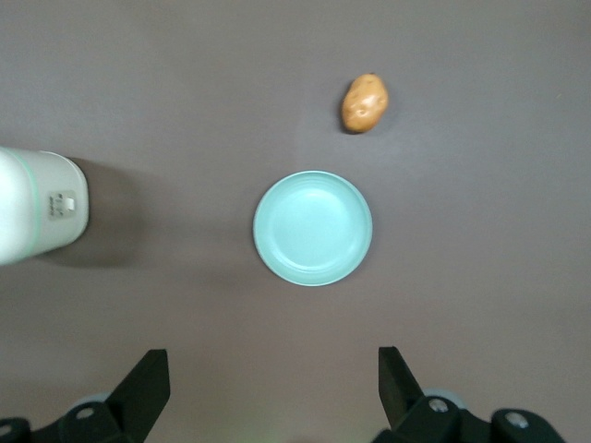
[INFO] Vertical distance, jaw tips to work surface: 0.474 m.
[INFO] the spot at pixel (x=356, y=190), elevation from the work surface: 0.024 m.
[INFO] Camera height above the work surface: 0.620 m.
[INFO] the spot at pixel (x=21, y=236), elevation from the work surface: 0.164 m.
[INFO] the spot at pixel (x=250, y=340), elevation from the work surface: 0.000 m.
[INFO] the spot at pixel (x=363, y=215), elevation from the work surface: 0.020 m.
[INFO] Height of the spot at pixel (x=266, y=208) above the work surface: 0.019 m.
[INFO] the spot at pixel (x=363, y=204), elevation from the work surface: 0.024 m.
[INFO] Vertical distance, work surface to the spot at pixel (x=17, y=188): 0.168 m.
